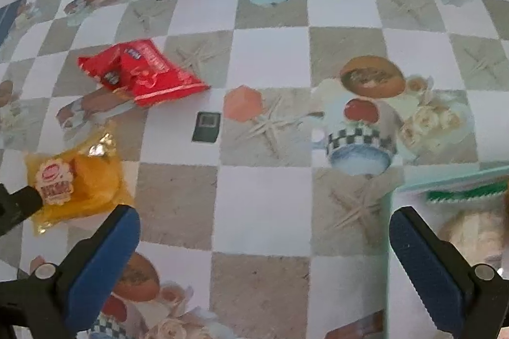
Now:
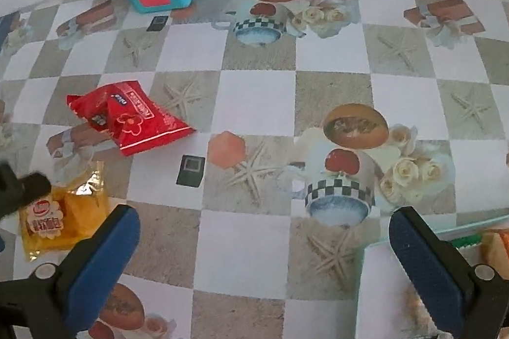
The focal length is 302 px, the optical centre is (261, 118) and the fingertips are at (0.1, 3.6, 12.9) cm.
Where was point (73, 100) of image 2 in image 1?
[85, 61]
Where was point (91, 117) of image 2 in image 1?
[104, 75]
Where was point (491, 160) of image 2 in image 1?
[508, 111]
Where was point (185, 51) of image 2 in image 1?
[196, 15]
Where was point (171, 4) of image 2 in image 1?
out of view
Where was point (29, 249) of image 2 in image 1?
[38, 221]
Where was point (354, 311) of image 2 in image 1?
[384, 268]
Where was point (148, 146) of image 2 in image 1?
[164, 97]
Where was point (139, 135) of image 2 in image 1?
[154, 86]
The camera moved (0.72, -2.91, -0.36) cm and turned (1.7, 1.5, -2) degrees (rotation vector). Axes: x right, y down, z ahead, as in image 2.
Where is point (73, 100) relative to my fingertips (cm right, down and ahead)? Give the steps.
In image 1: (85, 61)
Lens distortion: too large to triangulate
Depth by eye ~ 20.1 cm
Right of the camera ~ -14.6 cm
Down from the camera ~ -1.4 cm
From the fingertips = (right, down, depth) - fingertips = (-14.6, -1.4, 20.1) - (0.1, 3.6, 12.9) = (-14.7, -5.0, 7.2) cm
Is that point where the fingertips would close? no
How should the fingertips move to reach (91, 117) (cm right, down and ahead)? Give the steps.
In image 1: (104, 75)
Lens distortion: too large to triangulate
Depth by eye ~ 19.7 cm
Right of the camera ~ -12.5 cm
Down from the camera ~ -0.1 cm
From the fingertips = (right, down, depth) - fingertips = (-12.5, -0.1, 19.7) - (0.1, 3.6, 12.9) = (-12.6, -3.7, 6.8) cm
Is that point where the fingertips would close? no
